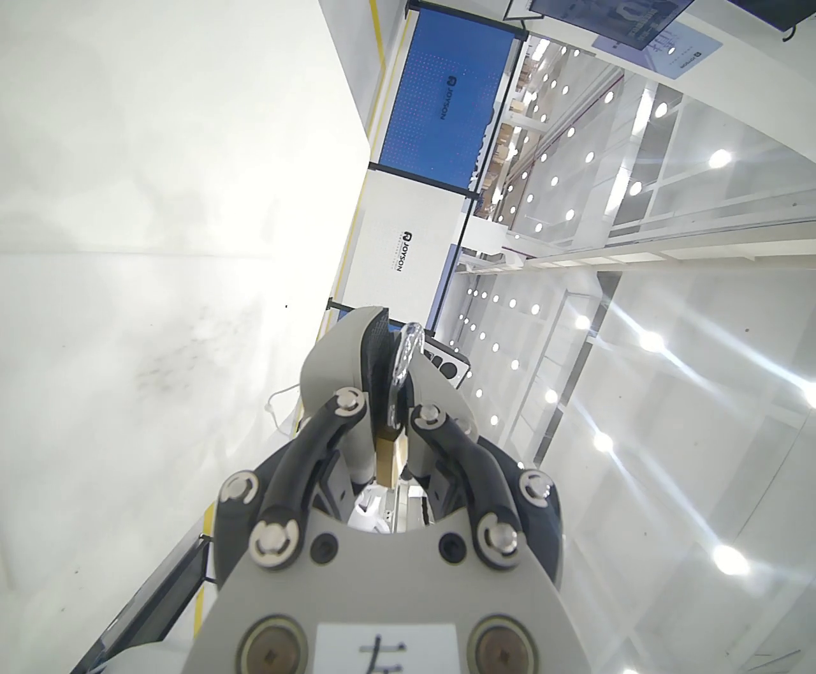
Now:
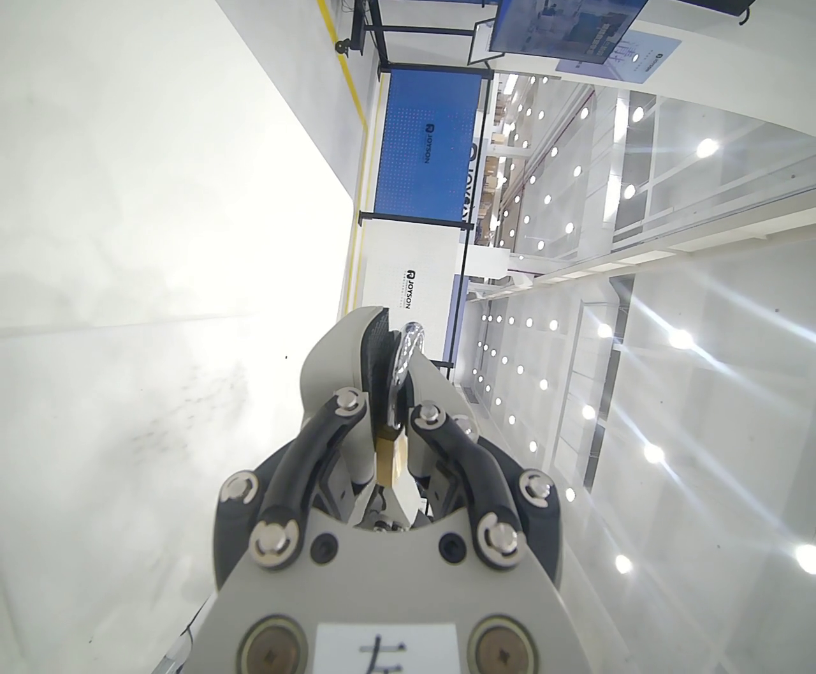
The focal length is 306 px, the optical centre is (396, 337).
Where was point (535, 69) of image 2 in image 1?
[571, 40]
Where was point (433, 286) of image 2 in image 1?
[427, 251]
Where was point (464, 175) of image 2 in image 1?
[478, 140]
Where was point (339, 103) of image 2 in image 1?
[359, 35]
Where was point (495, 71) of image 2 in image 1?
[529, 33]
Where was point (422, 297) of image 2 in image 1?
[415, 261]
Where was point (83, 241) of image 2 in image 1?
[108, 153]
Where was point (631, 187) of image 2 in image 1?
[638, 184]
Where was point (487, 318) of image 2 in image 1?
[473, 292]
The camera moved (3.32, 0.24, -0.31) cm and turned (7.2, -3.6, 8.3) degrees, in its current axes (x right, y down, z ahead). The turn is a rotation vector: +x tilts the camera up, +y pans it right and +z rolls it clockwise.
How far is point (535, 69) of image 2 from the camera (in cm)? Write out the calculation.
Same point in image 1: (571, 40)
Lens distortion: too large to triangulate
Depth ≈ 256.7 cm
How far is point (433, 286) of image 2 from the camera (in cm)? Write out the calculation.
Same point in image 1: (427, 251)
Lens distortion: small
Corrected for the turn = (427, 251) rotated by (-7.2, 3.6, -8.3) degrees = (436, 286)
Disparity in x = 436 - 433 = 3 px, too small to triangulate
Depth ≈ 311.0 cm
